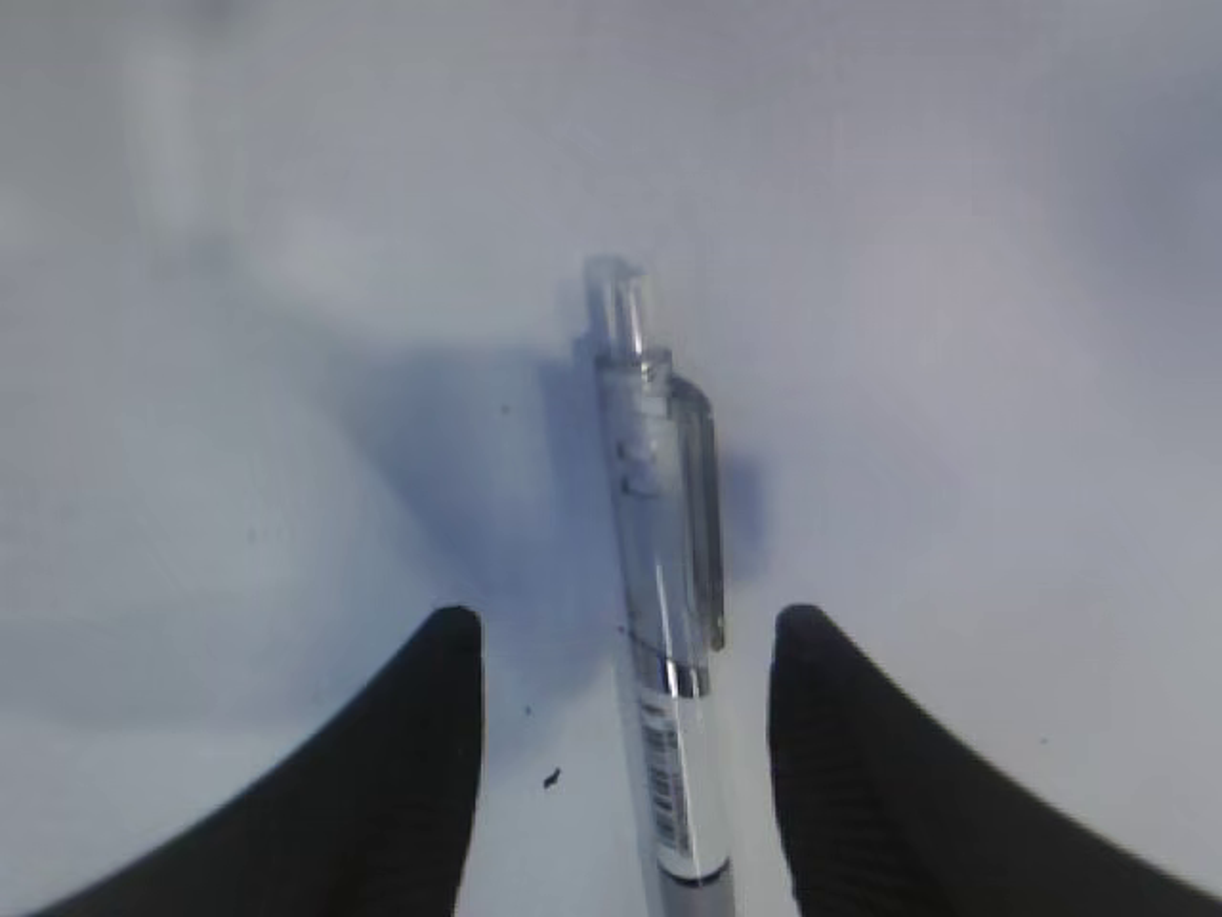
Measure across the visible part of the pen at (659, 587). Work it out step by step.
Real size: about 1.4 cm
Endpoints: (625, 591), (720, 581)
Size in the image = sqrt((720 - 625)^2 + (591 - 581)^2) = 96 px
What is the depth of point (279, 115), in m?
0.12
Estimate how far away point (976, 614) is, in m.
0.15
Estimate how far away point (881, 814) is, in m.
0.08
